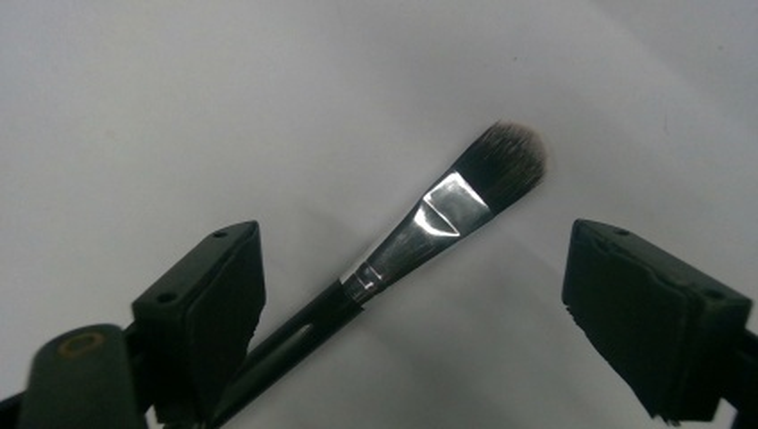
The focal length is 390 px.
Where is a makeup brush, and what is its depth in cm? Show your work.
Location: (496, 172)
Endpoints: (262, 392), (535, 134)
Size in the image = sqrt((535 - 262)^2 + (392 - 134)^2) = 376 px
Actual size ≈ 11.1 cm
Depth = focal length * actual size / size in the image = 390 * 11.1 / 376 = 11.5 cm
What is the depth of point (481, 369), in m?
0.12
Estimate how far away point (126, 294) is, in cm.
12.1
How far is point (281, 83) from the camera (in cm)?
11.7
